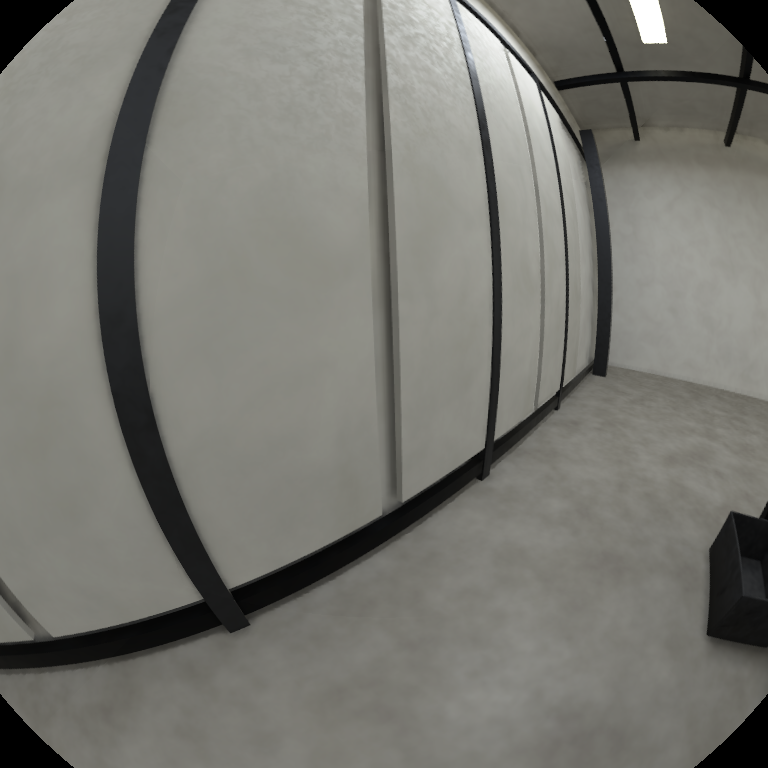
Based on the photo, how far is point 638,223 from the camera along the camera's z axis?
2941 mm

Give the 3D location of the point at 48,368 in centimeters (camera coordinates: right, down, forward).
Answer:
(-63.3, -2.9, 30.0)

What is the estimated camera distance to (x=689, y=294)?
2.608 m

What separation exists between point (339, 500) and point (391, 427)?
320 millimetres

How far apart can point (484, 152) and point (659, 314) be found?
4312 millimetres

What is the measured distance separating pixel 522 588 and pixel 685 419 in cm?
262.3

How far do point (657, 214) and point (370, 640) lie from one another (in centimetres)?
577.3

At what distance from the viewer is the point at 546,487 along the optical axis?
1335 millimetres

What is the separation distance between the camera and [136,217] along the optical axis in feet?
1.206

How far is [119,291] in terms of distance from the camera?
379 mm

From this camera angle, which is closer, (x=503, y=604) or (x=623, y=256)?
(x=503, y=604)

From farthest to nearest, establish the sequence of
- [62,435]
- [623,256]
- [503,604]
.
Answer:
[623,256] → [503,604] → [62,435]

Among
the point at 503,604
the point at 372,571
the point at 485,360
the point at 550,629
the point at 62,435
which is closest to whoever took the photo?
the point at 62,435

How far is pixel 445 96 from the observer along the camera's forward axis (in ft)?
2.674

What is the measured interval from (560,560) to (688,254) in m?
4.930

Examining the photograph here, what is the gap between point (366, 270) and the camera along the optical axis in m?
0.762

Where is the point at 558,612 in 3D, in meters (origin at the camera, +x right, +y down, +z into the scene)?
(0.571, 0.747, 0.649)

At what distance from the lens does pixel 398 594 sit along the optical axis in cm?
83.5

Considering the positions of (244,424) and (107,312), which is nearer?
(107,312)

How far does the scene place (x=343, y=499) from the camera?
856 millimetres

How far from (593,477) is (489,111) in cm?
208.8

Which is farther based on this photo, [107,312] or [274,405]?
[274,405]

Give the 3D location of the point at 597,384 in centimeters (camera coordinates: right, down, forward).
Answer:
(261.3, 0.6, 299.3)
